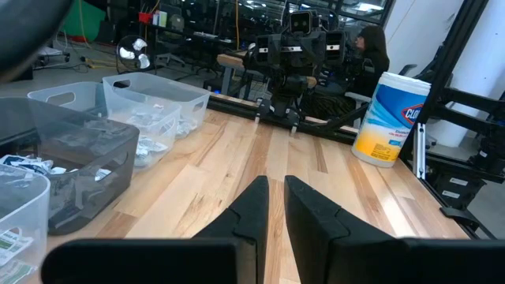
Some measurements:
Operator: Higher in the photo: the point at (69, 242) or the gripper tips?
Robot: The gripper tips
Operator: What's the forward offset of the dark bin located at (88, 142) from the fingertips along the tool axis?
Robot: ~244 mm
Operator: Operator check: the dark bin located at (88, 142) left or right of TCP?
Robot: Left
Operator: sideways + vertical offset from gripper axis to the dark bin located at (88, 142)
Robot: Left by 248 mm; down by 66 mm
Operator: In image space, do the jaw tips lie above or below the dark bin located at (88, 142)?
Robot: Below
